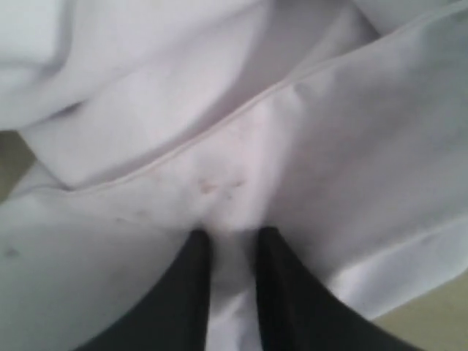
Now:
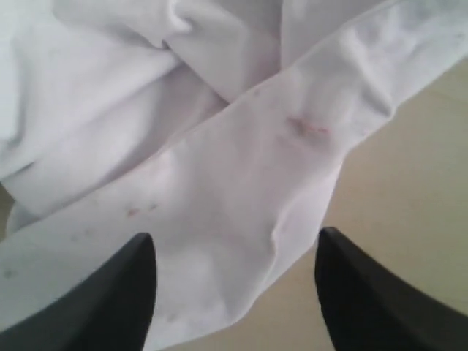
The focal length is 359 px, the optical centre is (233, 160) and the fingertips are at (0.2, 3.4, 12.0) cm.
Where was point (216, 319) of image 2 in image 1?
out of view
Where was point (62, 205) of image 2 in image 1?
[110, 174]
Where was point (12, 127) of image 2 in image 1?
[51, 43]
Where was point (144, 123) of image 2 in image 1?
[237, 63]
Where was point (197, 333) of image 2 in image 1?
out of view
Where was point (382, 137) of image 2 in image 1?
out of view
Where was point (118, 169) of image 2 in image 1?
[192, 126]
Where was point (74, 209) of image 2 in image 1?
[126, 180]
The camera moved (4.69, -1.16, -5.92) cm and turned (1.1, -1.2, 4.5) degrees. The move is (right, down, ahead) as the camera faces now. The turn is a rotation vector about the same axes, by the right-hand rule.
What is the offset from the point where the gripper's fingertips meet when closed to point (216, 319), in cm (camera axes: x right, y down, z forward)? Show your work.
Same point in image 1: out of view, so can't triangulate
Estimated depth ≈ 17.5 cm
Right of the camera = (x - centre x) · depth / focal length = (216 - 233) · 17.5 / 359 = -0.8 cm
Down from the camera = (y - centre y) · depth / focal length = (319 - 160) · 17.5 / 359 = 7.8 cm
Offset = (right, down, depth) - fingertips = (-0.8, 7.8, 17.5) - (0.2, 3.4, 12.0) = (-1.0, 4.4, 5.5) cm
Between the fingers? no
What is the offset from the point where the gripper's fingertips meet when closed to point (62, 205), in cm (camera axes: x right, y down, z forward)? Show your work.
Same point in image 1: (110, 174)
Lens distortion: small
With the camera's turn undone = (110, 174) rotated by (-1.1, 1.2, -4.5) degrees = (120, 190)
Parallax in x = 120 - 62 = 58 px
Pixels from centre = 120 - 233 = -113 px
Depth = (focal length · move right - pixels from centre · move ahead) / parallax = (359 · 4.69 - (-113) · (-5.92)) / 58 = (1683.71 - 668.96) / 58 = 1014.75 / 58 = 17.5 cm
Right of the camera = (x - centre x) · depth / focal length = (62 - 233) · 17.5 / 359 = -8.3 cm
Down from the camera = (y - centre y) · depth / focal length = (205 - 160) · 17.5 / 359 = 2.2 cm
Offset = (right, down, depth) - fingertips = (-8.3, 2.2, 17.5) - (0.2, 3.4, 12.0) = (-8.5, -1.2, 5.5) cm
Between the fingers? no
